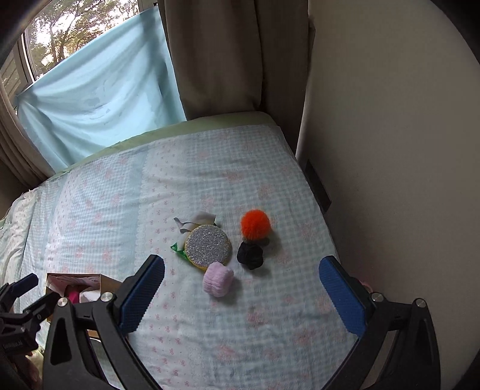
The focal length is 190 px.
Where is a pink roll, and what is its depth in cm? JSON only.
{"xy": [218, 279], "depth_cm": 34.0}
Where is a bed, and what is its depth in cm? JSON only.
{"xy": [240, 168], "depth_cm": 55.5}
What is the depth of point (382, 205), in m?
0.38
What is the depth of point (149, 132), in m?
0.72
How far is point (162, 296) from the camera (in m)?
0.38
